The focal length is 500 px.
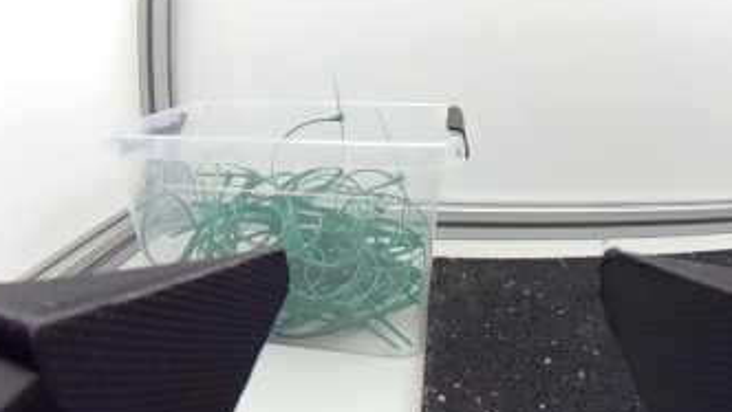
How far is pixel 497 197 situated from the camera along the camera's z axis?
2.072 ft

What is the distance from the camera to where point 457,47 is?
0.577 m

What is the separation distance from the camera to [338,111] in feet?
1.581

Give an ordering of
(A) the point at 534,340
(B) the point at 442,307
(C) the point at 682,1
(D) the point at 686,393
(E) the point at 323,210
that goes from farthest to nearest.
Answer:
(C) the point at 682,1 → (B) the point at 442,307 → (A) the point at 534,340 → (E) the point at 323,210 → (D) the point at 686,393

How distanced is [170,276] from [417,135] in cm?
41.5

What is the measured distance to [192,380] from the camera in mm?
76

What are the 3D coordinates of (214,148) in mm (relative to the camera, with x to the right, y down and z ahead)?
(-104, -36, 330)

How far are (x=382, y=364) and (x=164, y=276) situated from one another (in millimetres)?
328

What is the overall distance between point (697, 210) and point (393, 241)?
46.1 cm

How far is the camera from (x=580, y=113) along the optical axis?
1.901ft

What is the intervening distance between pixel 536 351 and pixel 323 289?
16.9cm

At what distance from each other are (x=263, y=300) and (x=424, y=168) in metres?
0.219

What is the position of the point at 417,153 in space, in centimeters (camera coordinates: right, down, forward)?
(3.2, -3.2, 30.5)

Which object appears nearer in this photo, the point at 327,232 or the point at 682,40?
the point at 327,232

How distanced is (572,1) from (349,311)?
0.449m

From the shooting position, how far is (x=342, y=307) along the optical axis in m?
0.375

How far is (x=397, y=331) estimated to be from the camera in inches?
14.92

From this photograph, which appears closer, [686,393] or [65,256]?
[686,393]

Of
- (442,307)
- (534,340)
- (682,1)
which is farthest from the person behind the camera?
(682,1)

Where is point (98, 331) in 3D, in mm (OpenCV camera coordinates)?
(-34, 17, 56)

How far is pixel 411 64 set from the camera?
59.3 centimetres

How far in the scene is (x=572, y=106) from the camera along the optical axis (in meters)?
0.579

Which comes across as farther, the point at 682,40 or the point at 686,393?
the point at 682,40
